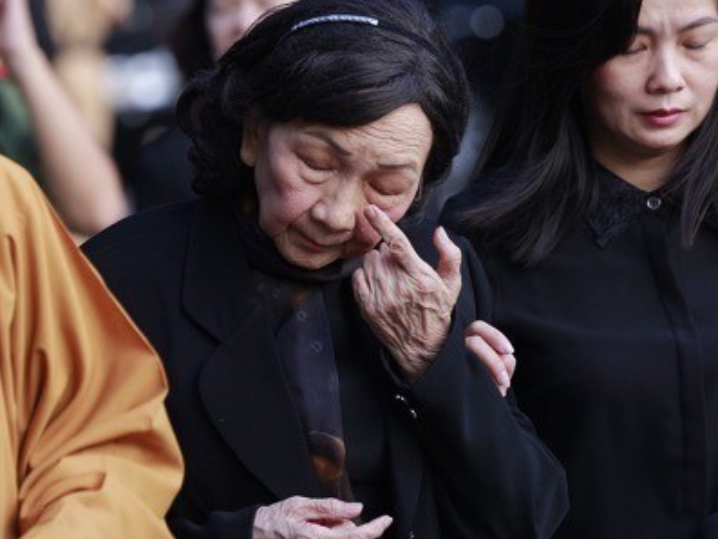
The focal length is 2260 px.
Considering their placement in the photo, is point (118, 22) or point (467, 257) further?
point (118, 22)

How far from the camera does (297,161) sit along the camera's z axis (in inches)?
122

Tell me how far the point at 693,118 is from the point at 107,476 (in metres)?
1.16

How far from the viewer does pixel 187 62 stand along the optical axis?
533 cm

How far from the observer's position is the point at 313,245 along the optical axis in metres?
3.12

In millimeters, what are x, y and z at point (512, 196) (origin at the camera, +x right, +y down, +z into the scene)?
(232, -110, 3410)

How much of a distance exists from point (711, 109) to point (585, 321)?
42cm

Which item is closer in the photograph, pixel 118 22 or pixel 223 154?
pixel 223 154

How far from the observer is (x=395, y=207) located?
10.3 ft

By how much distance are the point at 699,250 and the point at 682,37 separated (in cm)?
32

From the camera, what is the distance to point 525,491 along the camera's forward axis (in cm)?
300

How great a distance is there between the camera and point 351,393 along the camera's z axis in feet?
10.2

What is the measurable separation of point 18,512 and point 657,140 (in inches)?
47.1

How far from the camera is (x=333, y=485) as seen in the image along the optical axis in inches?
120

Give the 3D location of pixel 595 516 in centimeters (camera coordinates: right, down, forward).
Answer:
(34, 35, 323)

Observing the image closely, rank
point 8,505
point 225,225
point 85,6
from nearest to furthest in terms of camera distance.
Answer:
1. point 8,505
2. point 225,225
3. point 85,6

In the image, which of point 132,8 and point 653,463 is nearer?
point 653,463

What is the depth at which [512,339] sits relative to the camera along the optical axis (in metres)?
3.32

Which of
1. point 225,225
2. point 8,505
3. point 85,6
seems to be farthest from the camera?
point 85,6

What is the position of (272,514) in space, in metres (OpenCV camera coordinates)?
(-0.11, 0.32, 2.95)

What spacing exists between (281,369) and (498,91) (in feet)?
2.75

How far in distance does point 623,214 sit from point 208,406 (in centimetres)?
75

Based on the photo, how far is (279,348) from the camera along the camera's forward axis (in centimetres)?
310
